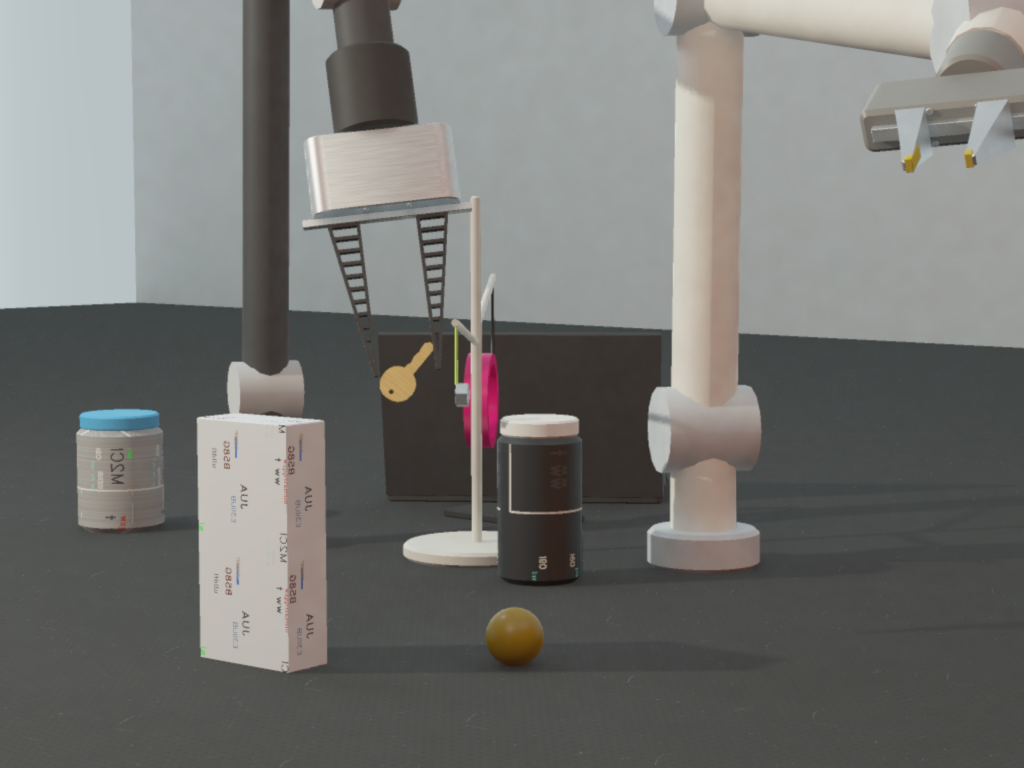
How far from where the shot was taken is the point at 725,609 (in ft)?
6.024

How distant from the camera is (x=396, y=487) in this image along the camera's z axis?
2485 millimetres

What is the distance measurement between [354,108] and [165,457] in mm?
1295

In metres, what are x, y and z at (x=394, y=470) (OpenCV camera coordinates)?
(-0.132, 0.097, 2.478)

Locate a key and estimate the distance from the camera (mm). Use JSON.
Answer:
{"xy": [403, 377], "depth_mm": 1692}

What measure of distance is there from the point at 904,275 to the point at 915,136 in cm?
368.8

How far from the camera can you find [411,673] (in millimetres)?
1594

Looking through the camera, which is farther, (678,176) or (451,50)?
(451,50)

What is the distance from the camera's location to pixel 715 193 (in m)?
1.990

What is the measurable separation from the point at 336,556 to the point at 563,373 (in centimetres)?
41.9

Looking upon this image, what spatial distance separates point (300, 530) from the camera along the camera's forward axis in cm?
159.6

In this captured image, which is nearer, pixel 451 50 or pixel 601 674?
pixel 601 674

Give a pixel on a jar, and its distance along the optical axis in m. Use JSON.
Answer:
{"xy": [120, 471], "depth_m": 2.250}

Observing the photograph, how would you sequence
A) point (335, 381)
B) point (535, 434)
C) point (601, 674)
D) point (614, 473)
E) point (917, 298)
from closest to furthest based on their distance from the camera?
point (601, 674), point (535, 434), point (614, 473), point (335, 381), point (917, 298)

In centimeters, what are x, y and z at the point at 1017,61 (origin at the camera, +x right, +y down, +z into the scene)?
(36.6, -23.3, 159.7)

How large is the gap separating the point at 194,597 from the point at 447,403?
0.603m

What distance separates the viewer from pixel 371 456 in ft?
9.586

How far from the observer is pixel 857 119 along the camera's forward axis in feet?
17.094

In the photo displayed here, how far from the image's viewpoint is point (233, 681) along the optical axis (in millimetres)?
1570
